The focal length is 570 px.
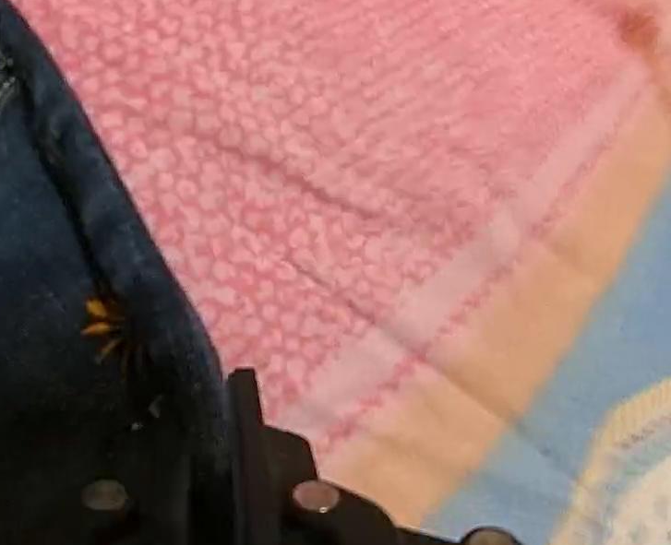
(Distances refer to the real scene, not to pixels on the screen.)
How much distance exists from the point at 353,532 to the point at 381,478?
0.097 metres

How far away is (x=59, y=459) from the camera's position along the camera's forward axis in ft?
0.352

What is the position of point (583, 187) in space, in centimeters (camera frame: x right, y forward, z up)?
(11.9, 24.8, 3.8)

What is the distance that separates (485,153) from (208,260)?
12.1 centimetres

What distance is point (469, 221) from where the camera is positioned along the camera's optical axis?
0.659 feet

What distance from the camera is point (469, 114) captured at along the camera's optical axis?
0.212 meters

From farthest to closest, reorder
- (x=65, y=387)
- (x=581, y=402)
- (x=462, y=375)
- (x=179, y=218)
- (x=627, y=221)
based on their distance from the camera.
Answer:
1. (x=627, y=221)
2. (x=581, y=402)
3. (x=462, y=375)
4. (x=179, y=218)
5. (x=65, y=387)

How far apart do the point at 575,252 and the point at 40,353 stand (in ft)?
0.699

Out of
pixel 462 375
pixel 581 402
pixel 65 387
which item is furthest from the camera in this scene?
pixel 581 402

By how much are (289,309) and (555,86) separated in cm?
18.3

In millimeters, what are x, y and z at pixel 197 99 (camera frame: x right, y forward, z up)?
(-39, 156, 50)

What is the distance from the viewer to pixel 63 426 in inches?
4.31

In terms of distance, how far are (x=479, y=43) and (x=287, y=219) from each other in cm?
13.1

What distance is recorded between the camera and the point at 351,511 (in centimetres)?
7.7

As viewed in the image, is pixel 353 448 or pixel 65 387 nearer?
pixel 65 387

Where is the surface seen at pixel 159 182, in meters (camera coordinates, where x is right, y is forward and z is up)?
(-0.047, 0.145, 0.024)

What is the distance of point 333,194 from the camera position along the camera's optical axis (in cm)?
17.2

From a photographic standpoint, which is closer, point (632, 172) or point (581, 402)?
point (581, 402)

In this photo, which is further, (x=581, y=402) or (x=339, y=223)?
(x=581, y=402)

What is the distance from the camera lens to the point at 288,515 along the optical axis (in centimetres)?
7.7

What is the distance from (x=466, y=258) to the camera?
197mm

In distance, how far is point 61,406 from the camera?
110 millimetres

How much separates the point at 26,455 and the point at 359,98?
0.483ft
